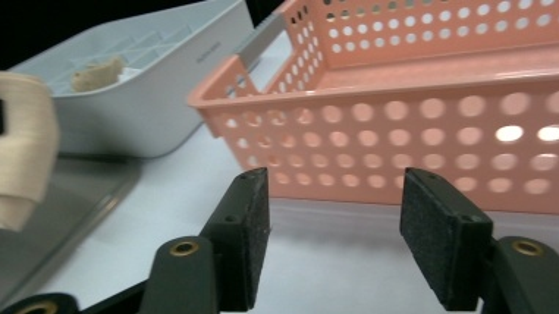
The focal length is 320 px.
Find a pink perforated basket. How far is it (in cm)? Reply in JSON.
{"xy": [465, 90], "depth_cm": 12.7}
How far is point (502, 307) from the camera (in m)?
0.066
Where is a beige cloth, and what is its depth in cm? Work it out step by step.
Location: (28, 138)
Opposite edges: (30, 77), (30, 214)
Apparent span = 214 - 77 = 137 px
True span ~ 9.2 cm
Distance = focal length * true span / apparent span = 320 * 9.2 / 137 = 21.5 cm
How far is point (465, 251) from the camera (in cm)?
7.2
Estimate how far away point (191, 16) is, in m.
0.443
